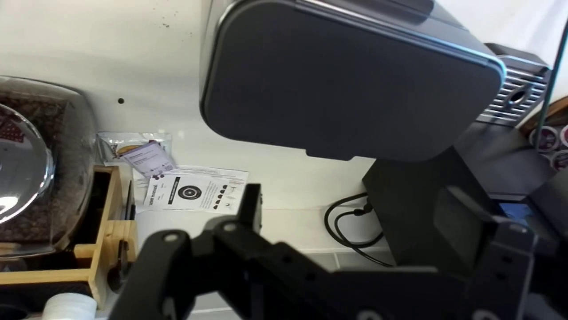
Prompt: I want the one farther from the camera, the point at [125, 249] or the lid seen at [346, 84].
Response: point at [125, 249]

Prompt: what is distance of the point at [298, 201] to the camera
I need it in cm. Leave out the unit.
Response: 73.9

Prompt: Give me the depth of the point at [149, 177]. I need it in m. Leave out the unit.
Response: 0.577

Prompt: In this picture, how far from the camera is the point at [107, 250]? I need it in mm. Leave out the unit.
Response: 471

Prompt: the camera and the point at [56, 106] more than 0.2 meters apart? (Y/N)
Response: Y

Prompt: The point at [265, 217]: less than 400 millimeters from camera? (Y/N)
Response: N

